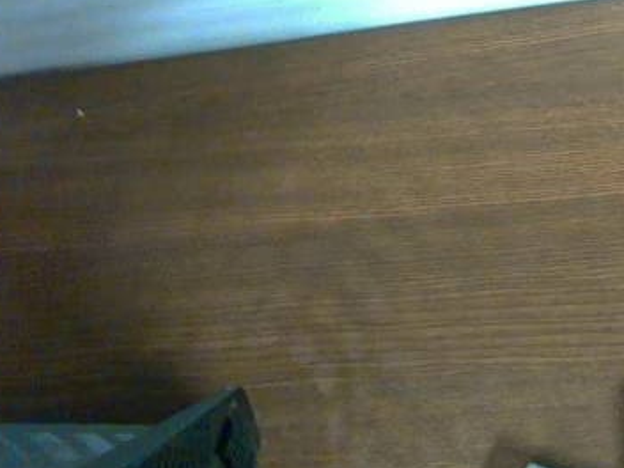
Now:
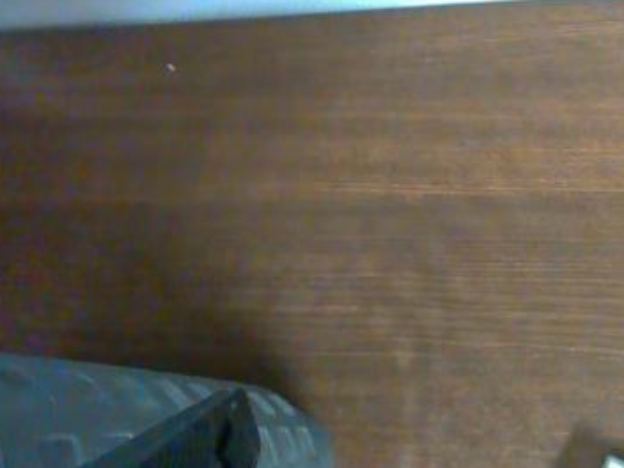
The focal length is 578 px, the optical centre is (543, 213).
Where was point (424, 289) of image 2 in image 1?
[342, 314]
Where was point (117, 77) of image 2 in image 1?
[25, 126]
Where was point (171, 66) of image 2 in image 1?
[80, 112]
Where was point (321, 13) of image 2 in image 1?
[228, 48]
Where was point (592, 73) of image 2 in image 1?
[496, 87]
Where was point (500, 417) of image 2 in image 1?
[423, 435]
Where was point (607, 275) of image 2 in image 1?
[519, 285]
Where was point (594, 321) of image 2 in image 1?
[509, 331]
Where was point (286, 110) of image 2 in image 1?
[197, 147]
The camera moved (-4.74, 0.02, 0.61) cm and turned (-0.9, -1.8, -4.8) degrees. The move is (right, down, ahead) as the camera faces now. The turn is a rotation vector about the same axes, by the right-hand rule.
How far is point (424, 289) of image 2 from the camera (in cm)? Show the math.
In image 1: (342, 314)
Lens distortion: small
Corrected for the turn = (342, 314) rotated by (0.9, 1.8, 4.8) degrees = (355, 287)
Disparity in x = 355 − 424 = -69 px
Pixels from centre = 355 − 543 = -188 px
Depth = (focal length × move right − pixels from centre × move ahead) ÷ disparity = (578 × (-4.74) − (-188) × 0.61) ÷ (-69) = (-2739.72 − (-114.68)) ÷ (-69) = -2625.04 ÷ (-69) = 38.0 cm
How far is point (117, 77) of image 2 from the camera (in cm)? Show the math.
In image 1: (25, 126)
Lens distortion: too large to triangulate
Depth by eye ≈ 45.3 cm
